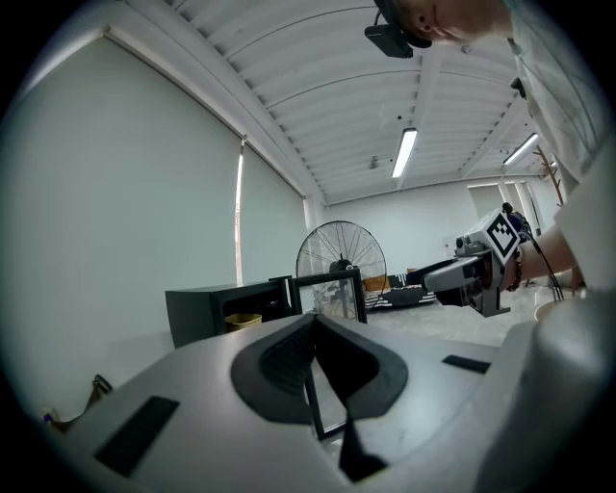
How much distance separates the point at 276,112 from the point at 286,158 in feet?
2.17

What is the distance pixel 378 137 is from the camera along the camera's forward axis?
6.280ft

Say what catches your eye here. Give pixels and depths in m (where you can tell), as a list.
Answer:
- fridge (206, 313): 0.309 m
- container (242, 322)

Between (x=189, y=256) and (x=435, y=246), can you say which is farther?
(x=435, y=246)

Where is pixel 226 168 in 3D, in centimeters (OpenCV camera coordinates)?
(-76.7, -70.7, 113.3)

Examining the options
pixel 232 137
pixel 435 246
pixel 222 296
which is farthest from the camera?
pixel 435 246

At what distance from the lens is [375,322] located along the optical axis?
2210 millimetres

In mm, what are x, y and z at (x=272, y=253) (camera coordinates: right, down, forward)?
(-439, 91, 1663)

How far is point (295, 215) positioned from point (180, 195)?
1849 mm

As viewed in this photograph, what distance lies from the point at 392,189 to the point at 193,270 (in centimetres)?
411.2

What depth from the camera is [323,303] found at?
0.70 metres

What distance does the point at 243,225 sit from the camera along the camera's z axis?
4.237 ft

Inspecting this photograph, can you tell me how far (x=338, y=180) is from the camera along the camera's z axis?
10.201 ft

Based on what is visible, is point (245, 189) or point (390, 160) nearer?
point (245, 189)

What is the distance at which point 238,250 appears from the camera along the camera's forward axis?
1.17 m

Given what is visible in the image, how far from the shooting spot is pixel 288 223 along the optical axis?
85.72 inches

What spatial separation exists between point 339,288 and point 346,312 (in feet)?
0.47

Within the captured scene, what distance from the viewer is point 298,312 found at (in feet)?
2.02
